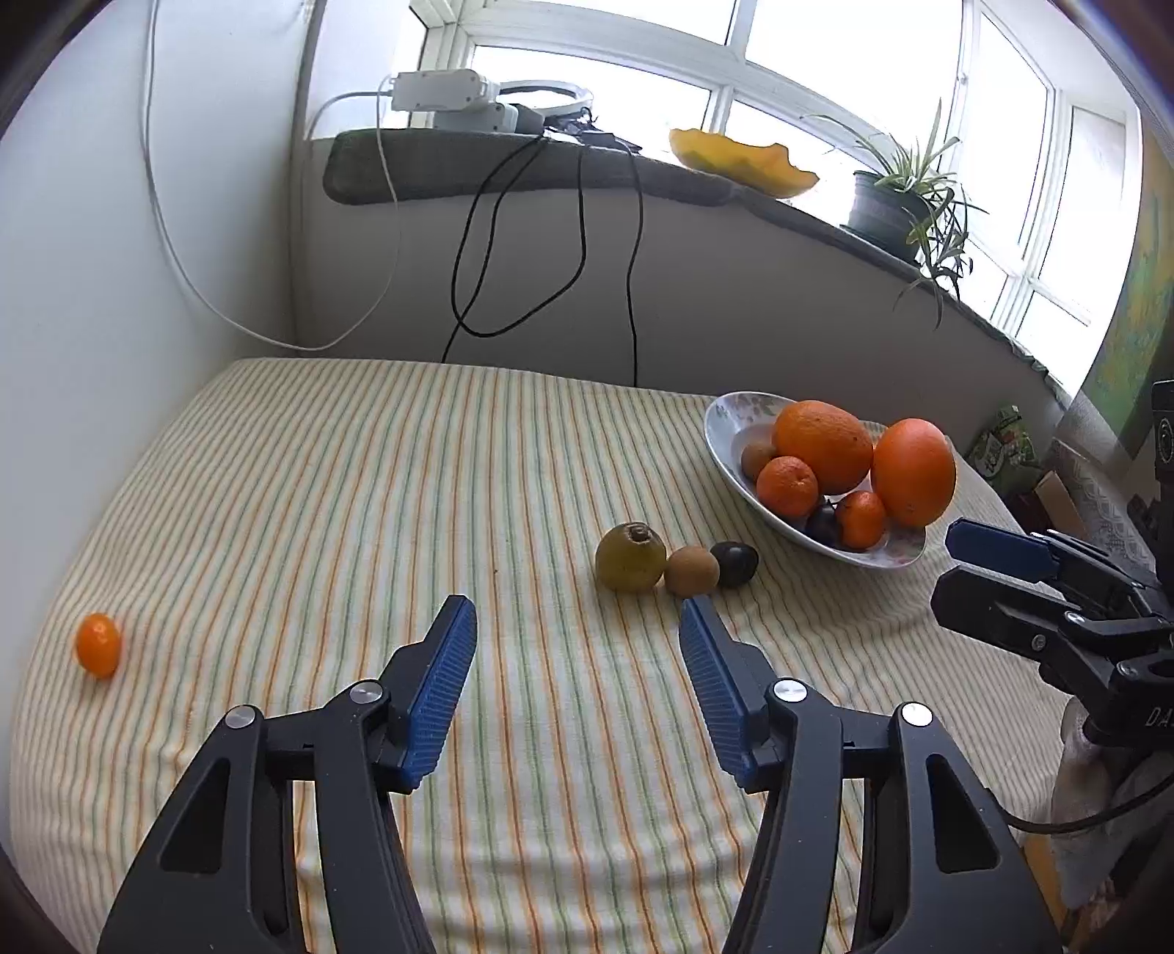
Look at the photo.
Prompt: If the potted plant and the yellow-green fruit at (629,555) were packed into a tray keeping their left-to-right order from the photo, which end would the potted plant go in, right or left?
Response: right

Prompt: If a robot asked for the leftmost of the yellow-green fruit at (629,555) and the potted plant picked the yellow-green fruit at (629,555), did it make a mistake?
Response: no

